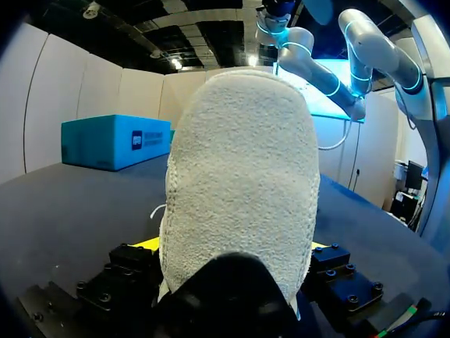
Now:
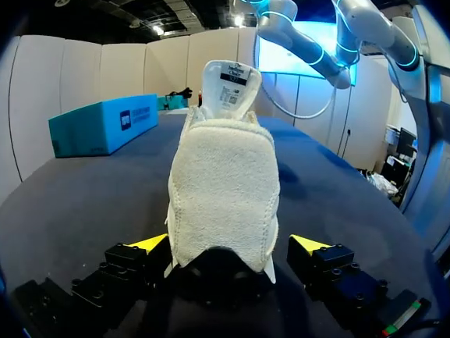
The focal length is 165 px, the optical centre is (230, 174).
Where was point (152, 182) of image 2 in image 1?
[155, 201]
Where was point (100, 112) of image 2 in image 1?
[112, 125]
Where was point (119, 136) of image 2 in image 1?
[128, 154]
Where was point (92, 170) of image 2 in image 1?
[95, 181]
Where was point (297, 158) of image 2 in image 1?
hidden
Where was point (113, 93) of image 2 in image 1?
hidden
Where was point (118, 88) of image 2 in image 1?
[133, 115]
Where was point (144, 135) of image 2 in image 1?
[154, 160]
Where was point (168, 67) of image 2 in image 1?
[184, 101]
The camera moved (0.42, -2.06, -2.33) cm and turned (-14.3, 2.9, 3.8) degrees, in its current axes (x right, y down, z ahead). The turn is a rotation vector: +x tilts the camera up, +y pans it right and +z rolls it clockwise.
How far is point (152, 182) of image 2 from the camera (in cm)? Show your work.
Same point in image 1: (155, 201)
Lens distortion: too large to triangulate
Depth: about 24.7 cm
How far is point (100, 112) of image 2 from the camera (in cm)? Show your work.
Same point in image 1: (112, 125)
Lens distortion: too large to triangulate
Depth: about 28.1 cm
